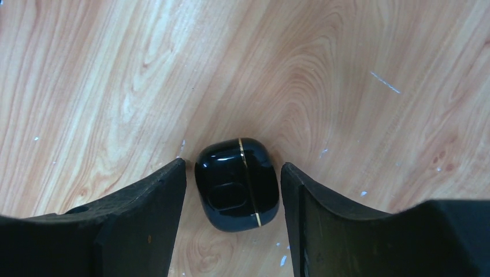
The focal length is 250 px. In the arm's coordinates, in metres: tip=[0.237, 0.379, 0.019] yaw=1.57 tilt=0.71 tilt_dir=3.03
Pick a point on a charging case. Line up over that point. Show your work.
Charging case: at (237, 183)
Where the gripper would land: (232, 167)
Offset right in the image ≈ 0.002 m
Offset up in the image ≈ -0.006 m
Image right, in the arm's axes = (cos(yaw), sin(yaw)) = (cos(1.57), sin(1.57)) = (0.001, 1.000)
Image up, in the arm's axes = (-sin(yaw), cos(yaw)) = (-1.000, 0.001)
Move = offset right × image right + offset up × image up = 0.002 × (0.001, 1.000) + (-0.006) × (-1.000, 0.001) = (0.006, 0.002) m
Target = tip + move = (0.237, 0.379) + (0.006, 0.002) = (0.243, 0.381) m
Length of the move = √(0.006² + 0.002²) = 0.006 m
Lined up before moving (within 0.02 m)? 0.006 < 0.02, so yes
